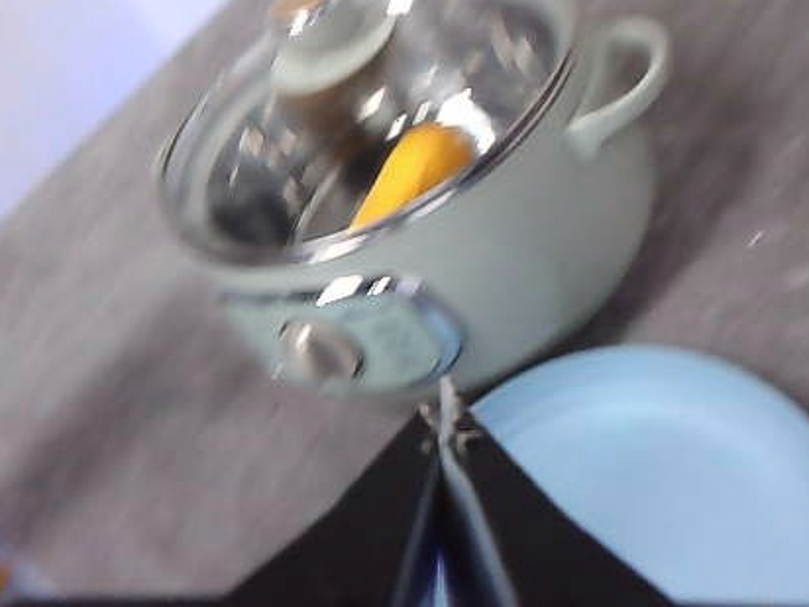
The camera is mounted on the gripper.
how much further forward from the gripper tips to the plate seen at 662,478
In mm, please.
208 mm.
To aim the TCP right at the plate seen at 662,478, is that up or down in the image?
Down.
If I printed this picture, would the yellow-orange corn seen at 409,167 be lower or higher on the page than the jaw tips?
Higher.
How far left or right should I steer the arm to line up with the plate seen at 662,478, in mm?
95 mm to the right.
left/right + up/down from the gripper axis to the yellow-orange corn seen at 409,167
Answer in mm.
18 mm to the left and 55 mm down.
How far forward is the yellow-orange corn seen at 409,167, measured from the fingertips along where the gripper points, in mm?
350 mm.
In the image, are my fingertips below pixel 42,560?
No.
